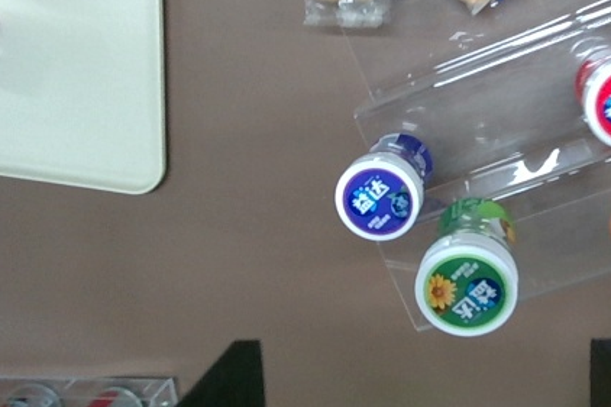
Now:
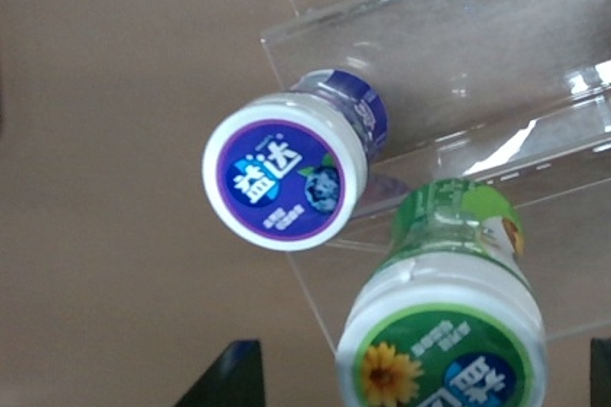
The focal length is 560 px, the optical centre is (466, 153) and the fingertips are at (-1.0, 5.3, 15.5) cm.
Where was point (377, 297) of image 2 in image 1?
[433, 253]
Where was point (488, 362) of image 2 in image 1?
[487, 283]
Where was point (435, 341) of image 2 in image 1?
[462, 272]
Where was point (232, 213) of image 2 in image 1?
[351, 220]
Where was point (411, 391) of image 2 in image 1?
[451, 298]
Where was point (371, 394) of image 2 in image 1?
[432, 301]
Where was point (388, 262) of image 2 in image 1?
[439, 239]
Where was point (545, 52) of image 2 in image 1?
[529, 119]
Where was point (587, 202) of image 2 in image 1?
[552, 211]
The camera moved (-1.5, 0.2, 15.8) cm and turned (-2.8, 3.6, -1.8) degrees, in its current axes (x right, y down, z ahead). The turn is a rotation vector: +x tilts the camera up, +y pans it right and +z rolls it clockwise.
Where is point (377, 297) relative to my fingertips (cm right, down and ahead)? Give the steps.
Same point in image 1: (433, 253)
Lens distortion: small
Without the rotation = (433, 253) rotated by (2.8, -3.6, 1.8) degrees = (395, 224)
Shift in y = 224 - 297 = -73 px
Pixels from centre = 224 - 153 = 71 px
Depth = (focal length * move down - pixels from centre * move ahead) / shift = (560 * 0.2 - 71 * 15.8) / (-73) = (112 - 1121.8) / (-73) = -1009.8 / (-73) = 13.8 cm
Right of the camera = (x - centre x) * depth / focal length = (377 - 466) * 13.8 / 560 = -2.2 cm
Down from the camera = (y - centre y) * depth / focal length = (297 - 153) * 13.8 / 560 = 3.5 cm
Offset = (right, down, depth) - fingertips = (-2.2, 3.5, 13.8) - (-1.0, 5.3, 15.5) = (-1.2, -1.8, -1.7) cm
Is that point where the fingertips would close? no
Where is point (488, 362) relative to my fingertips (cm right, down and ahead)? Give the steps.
Same point in image 1: (487, 283)
Lens distortion: small
Without the rotation = (487, 283) rotated by (2.8, -3.6, 1.8) degrees = (448, 254)
Shift in y = 254 - 362 = -108 px
Pixels from centre = 254 - 153 = 101 px
Depth = (focal length * move down - pixels from centre * move ahead) / shift = (560 * 0.2 - 101 * 15.8) / (-108) = (112 - 1595.8) / (-108) = -1483.8 / (-108) = 13.7 cm
Right of the camera = (x - centre x) * depth / focal length = (488 - 466) * 13.7 / 560 = 0.5 cm
Down from the camera = (y - centre y) * depth / focal length = (362 - 153) * 13.7 / 560 = 5.1 cm
Offset = (right, down, depth) - fingertips = (0.5, 5.1, 13.7) - (-1.0, 5.3, 15.5) = (1.5, -0.2, -1.8) cm
Is that point where the fingertips would close? yes
